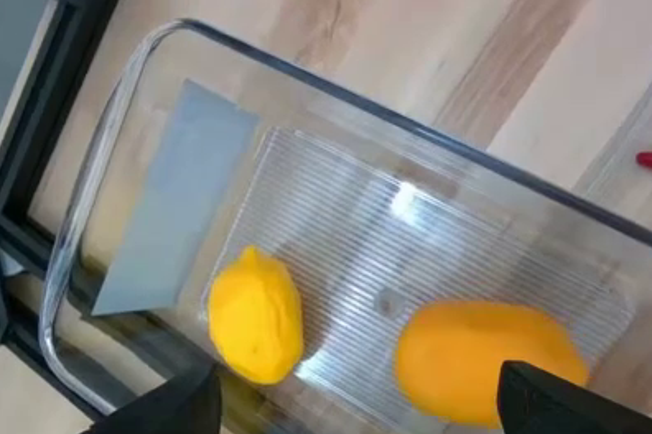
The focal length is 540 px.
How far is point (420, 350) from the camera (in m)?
0.233
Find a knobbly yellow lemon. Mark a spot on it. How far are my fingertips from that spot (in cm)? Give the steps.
Where the fingertips would meet: at (360, 390), depth ≈ 11.0 cm
Knobbly yellow lemon: at (252, 301), depth ≈ 25.9 cm
Ahead = object depth - fingertip depth = 25.9 - 11.0 = 14.9 cm
Right of the fingertips ≈ -3.8 cm
Down from the fingertips ≈ -1.7 cm
Distance = √(ahead² + right² + down²) = √(14.9² + (-3.8)² + (-1.7)²) = 15.5 cm
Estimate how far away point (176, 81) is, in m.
0.304
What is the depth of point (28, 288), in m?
0.342
